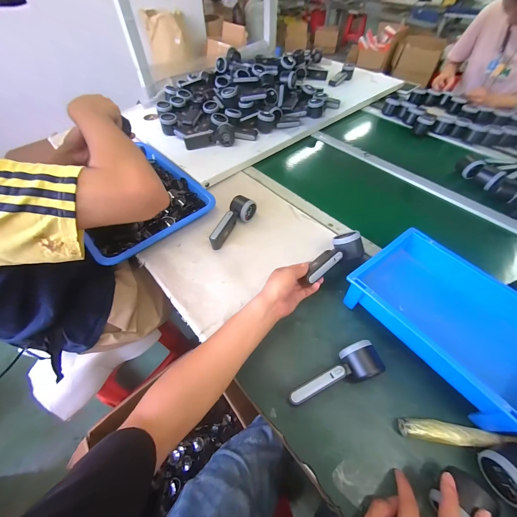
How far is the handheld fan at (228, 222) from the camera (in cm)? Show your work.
Edge pixels: (248, 198), (215, 250)
Physical size ≈ 15.7 cm
Size in the image = √((248 − 215)² + (250 − 198)²) = 62 px
Focal length ≈ 240 px
Depth = focal length × physical size ÷ size in the image = 240 × 15.7 ÷ 62 = 60.8 cm
